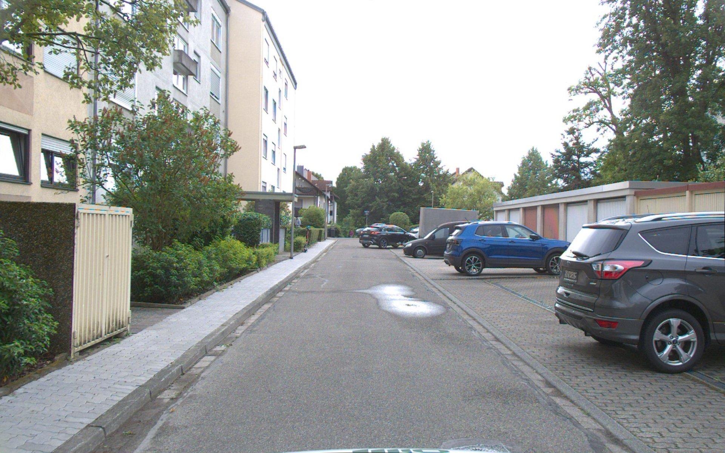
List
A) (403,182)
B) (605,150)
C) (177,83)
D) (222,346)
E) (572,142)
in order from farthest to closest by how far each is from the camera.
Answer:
(403,182), (605,150), (572,142), (177,83), (222,346)

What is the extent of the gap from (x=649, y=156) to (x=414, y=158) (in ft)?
131

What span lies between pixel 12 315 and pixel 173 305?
4.83 m

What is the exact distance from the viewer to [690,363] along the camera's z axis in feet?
21.7

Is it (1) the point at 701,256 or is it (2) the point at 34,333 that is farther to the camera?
(1) the point at 701,256

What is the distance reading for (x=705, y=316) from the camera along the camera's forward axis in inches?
270

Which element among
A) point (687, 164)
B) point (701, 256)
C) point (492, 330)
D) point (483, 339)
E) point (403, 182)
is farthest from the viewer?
point (403, 182)

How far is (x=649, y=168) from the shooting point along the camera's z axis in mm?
35249

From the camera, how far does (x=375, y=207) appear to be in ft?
229

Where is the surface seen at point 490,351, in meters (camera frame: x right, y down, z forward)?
(1.49, 1.50, 7.42)

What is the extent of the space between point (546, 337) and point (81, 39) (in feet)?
22.7

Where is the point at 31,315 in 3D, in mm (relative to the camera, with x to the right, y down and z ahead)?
(-3047, 797, 5519)

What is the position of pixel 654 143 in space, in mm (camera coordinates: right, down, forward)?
(16114, -4286, 34394)

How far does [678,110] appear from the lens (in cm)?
3372

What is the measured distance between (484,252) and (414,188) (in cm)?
5343

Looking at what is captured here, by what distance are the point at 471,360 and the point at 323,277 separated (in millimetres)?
11043

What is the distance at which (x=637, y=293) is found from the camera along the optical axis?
22.1ft

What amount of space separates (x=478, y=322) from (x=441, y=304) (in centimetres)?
199

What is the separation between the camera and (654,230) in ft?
22.9

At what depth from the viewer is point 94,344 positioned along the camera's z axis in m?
6.72

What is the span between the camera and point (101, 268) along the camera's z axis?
693cm

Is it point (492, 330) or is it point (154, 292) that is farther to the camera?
point (154, 292)

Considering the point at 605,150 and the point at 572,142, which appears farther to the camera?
the point at 605,150
